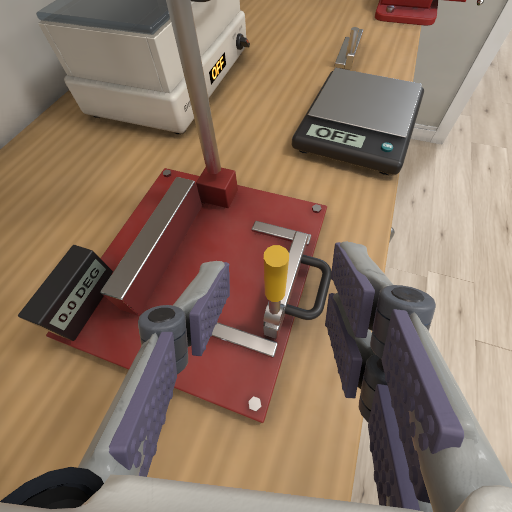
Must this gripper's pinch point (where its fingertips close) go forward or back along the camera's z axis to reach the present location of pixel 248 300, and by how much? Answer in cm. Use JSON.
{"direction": "forward", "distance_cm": 18.9}

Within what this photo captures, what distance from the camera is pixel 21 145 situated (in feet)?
1.611

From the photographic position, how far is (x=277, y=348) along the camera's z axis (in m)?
0.291

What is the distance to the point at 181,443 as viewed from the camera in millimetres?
265

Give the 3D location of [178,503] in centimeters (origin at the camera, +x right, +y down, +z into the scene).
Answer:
(-1.0, 3.1, 3.7)

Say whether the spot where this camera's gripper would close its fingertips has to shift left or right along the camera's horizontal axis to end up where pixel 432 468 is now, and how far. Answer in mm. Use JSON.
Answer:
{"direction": "right", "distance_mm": 19}

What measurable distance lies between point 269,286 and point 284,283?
1.1 centimetres

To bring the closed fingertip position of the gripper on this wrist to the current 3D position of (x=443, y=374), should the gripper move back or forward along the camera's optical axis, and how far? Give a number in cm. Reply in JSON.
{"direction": "back", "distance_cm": 7.1}

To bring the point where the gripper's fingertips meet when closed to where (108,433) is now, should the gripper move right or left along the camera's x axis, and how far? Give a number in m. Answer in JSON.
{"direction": "left", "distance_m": 0.039}

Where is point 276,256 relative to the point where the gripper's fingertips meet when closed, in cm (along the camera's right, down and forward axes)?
(0.3, -1.9, 5.2)

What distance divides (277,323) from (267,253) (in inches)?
3.86

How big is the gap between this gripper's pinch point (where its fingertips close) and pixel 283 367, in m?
0.191

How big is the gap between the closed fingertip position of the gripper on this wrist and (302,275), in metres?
0.206

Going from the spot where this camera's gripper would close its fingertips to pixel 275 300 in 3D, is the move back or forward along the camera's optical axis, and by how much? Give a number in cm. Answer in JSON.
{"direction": "forward", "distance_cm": 9.3}

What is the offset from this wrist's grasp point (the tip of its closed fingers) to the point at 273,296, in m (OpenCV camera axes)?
(0.003, 0.011, 0.087)

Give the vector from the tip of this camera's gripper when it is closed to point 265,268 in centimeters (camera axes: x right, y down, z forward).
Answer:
(-0.4, -1.1, 5.9)

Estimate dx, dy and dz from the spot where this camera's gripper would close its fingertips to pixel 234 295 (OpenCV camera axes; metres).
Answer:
(-0.033, 0.024, 0.193)

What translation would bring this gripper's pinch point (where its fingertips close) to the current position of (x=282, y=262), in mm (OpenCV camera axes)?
(6, -15, 50)

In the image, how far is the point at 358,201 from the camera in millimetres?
401
